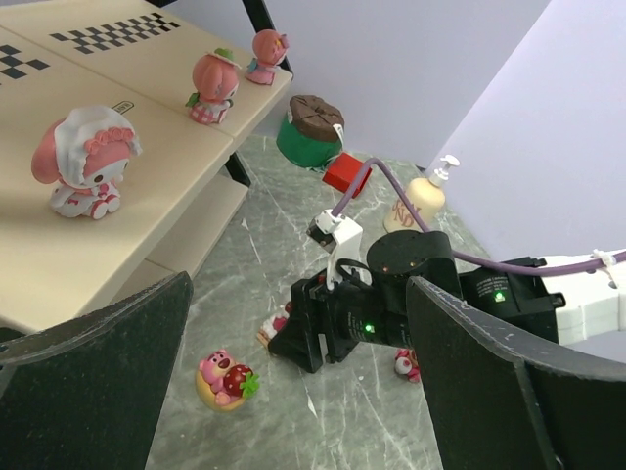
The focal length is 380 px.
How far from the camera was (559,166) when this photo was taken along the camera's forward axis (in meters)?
0.820

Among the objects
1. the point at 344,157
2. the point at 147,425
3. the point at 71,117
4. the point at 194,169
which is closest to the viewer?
the point at 147,425

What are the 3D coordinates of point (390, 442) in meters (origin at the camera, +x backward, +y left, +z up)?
(-0.459, -0.096, -0.247)

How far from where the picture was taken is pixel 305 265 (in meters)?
0.617

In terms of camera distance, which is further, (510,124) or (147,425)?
(510,124)

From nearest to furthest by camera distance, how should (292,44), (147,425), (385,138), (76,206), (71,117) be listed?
(147,425) < (71,117) < (76,206) < (292,44) < (385,138)

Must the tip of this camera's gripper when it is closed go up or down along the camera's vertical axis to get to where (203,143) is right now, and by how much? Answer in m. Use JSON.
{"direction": "up", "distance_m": 0.097}

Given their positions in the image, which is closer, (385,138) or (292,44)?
(292,44)

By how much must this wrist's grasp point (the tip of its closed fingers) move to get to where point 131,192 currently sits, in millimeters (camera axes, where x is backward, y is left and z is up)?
(-99, 111, 47)

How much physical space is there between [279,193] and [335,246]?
14.26 inches

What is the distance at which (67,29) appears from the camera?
0.367 meters

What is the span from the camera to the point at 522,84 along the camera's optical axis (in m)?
0.892

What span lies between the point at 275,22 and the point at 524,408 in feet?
2.541

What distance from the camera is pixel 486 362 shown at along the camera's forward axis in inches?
3.13

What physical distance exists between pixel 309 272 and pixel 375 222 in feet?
0.796

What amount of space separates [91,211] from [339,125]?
2.070ft

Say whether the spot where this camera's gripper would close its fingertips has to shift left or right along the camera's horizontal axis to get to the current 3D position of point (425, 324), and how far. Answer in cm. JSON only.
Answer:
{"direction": "right", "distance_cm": 4.2}

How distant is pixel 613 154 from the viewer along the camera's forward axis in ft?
2.418

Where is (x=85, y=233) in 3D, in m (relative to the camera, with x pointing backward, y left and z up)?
(-0.213, 0.127, 0.002)

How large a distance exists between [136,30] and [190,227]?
0.809 feet

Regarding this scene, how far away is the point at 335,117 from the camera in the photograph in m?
0.799

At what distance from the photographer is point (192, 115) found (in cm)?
33.8

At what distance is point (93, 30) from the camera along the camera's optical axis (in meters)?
0.390

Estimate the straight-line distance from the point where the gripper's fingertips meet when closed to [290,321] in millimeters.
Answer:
279

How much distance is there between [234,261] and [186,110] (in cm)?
26.0

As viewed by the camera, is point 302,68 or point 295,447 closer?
point 295,447

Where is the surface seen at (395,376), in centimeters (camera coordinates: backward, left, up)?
(-53.3, -11.7, -19.4)
